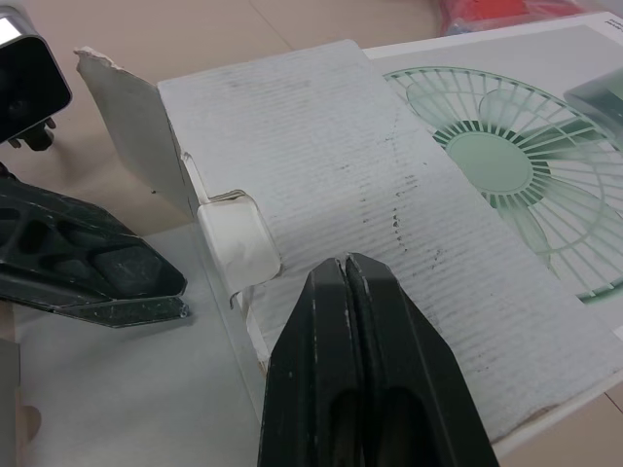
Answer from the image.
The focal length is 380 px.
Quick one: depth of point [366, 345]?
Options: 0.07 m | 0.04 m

0.07 m

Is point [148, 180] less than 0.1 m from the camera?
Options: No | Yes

No

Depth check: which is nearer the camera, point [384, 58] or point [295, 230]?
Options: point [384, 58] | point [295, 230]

point [295, 230]

